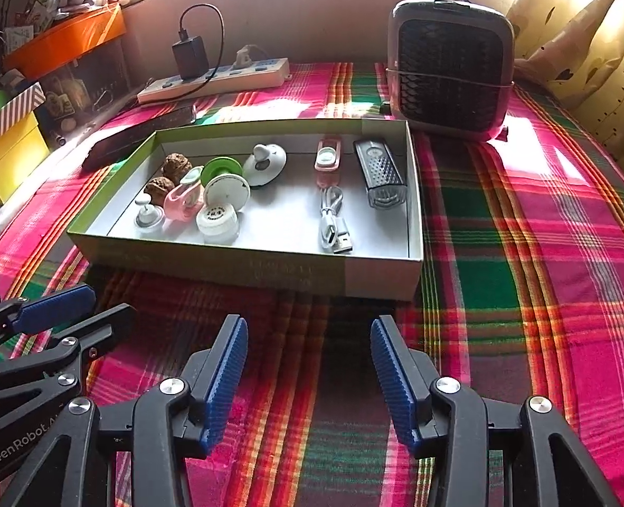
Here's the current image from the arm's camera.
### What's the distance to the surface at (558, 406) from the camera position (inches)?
4.6 in

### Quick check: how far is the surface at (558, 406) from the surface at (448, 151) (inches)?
8.9 in

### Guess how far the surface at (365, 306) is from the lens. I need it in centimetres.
17.5 cm

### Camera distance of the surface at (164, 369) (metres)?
0.158 m

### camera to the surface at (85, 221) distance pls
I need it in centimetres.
20.8 cm

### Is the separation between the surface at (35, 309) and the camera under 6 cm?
No

